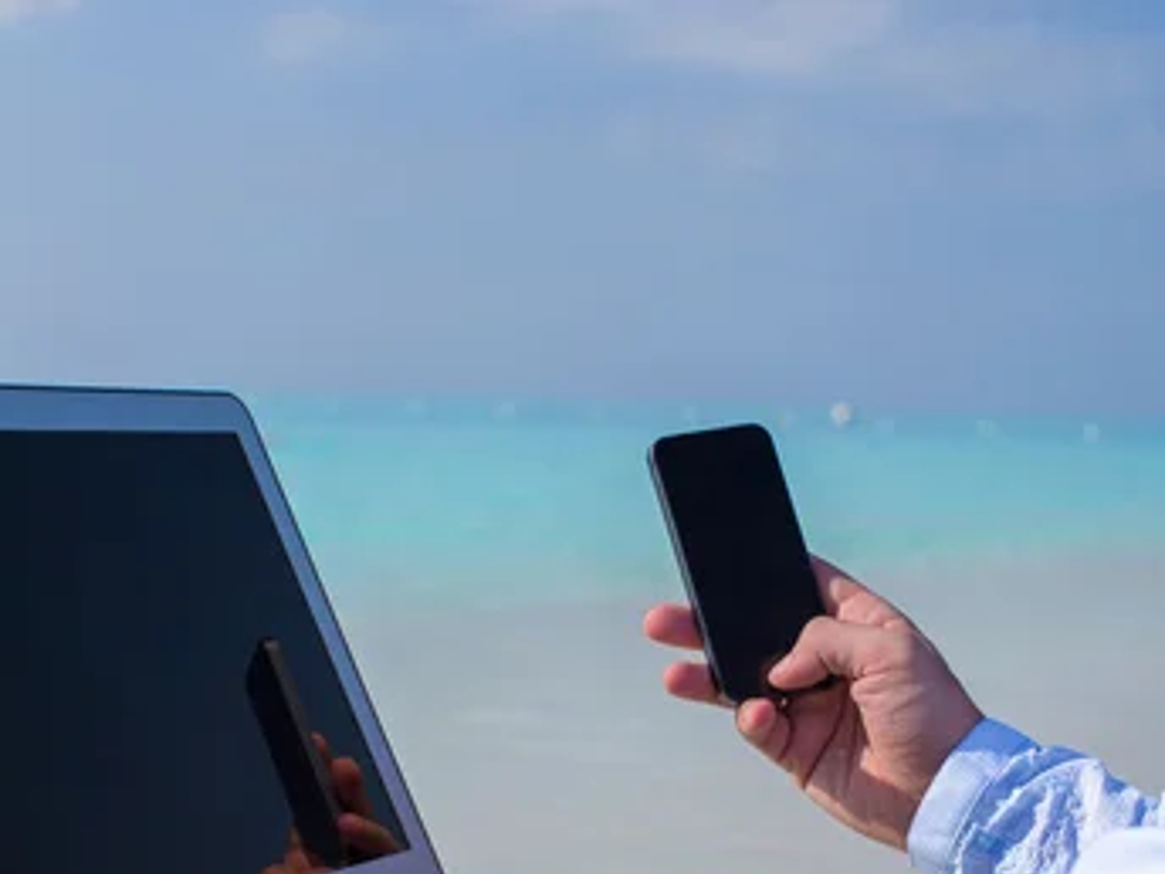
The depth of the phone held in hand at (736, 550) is 1.45 m.
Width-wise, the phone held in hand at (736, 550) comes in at 0.05 m.
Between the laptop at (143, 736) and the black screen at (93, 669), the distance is 0.03 m.
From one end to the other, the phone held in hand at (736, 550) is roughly 0.11 m.
